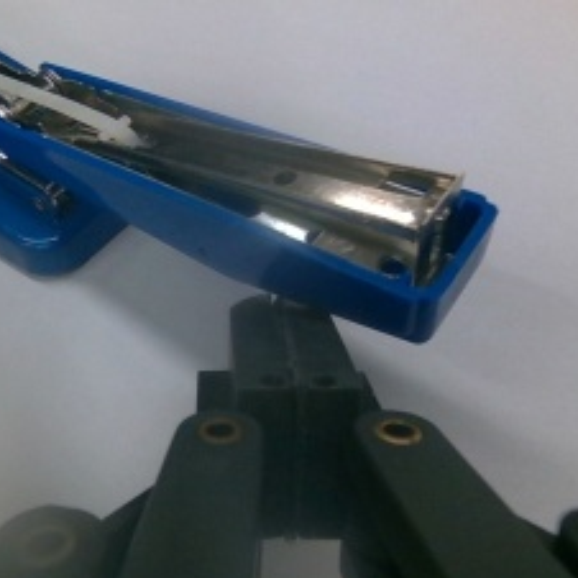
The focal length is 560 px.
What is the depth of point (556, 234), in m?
0.146
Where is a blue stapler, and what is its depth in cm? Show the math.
Location: (42, 154)
Edge pixels: (36, 275), (99, 78)
Span in pixels = √((99 − 36)² + (275 − 78)²) = 207 px
True span ≈ 4.9 cm
Distance from the camera = focal length × true span ÷ span in pixels = 560 × 4.9 ÷ 207 = 13.3 cm
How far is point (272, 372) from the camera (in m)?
0.078
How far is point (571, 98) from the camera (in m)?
0.177
